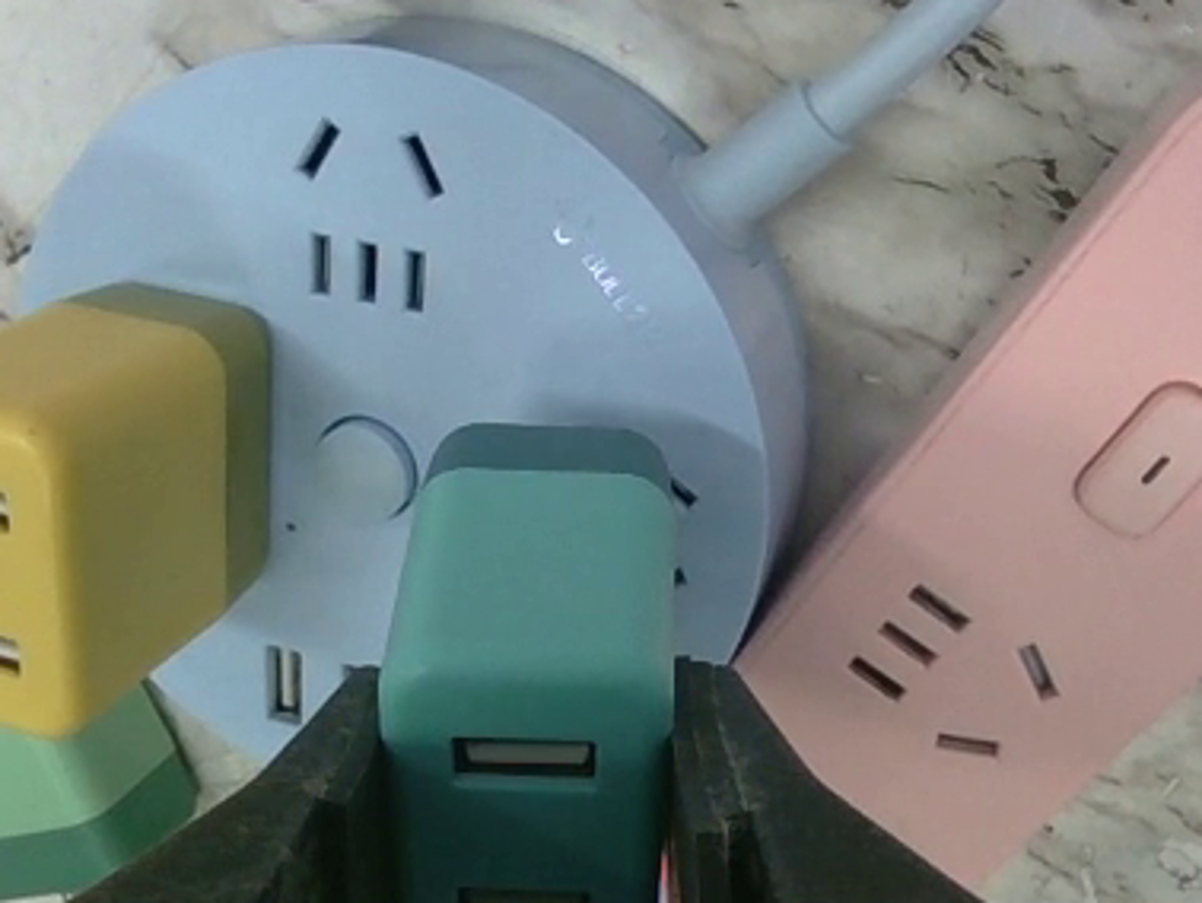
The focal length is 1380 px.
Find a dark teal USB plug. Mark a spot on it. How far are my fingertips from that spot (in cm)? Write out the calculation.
Where the fingertips would meet: pixel (544, 691), depth ≈ 14.9 cm
Dark teal USB plug: pixel (526, 704), depth ≈ 11.9 cm
Forward = object depth − fingertip depth = 11.9 − 14.9 = -3.0 cm
Right of the fingertips ≈ 0.0 cm
Down from the fingertips ≈ -0.3 cm
Total distance = √(forward² + right² + down²) = √((-3.0)² + 0.0² + (-0.3)²) = 3.0 cm
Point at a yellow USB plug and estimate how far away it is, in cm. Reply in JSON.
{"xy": [65, 497], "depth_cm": 14.3}
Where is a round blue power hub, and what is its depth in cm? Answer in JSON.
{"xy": [475, 227], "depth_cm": 16.4}
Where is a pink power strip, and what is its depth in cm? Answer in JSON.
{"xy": [1159, 465], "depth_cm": 15.3}
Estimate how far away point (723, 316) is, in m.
0.160
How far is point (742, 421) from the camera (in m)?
0.165
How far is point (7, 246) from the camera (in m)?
0.219
